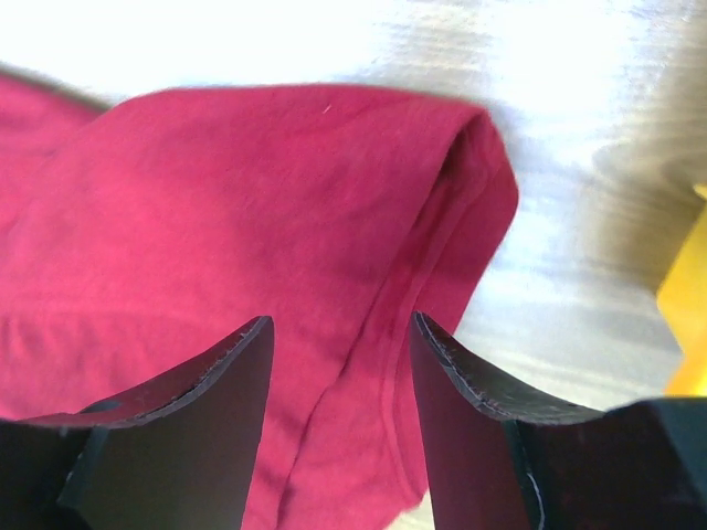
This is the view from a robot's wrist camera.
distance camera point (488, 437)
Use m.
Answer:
about 0.060 m
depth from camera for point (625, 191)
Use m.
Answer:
about 0.148 m
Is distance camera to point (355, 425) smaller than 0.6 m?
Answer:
yes
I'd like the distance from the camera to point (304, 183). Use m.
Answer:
about 0.154 m
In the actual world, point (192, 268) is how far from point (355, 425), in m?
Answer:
about 0.115 m
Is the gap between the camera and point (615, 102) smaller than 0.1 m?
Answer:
no
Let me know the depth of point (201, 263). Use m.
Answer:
about 0.180 m
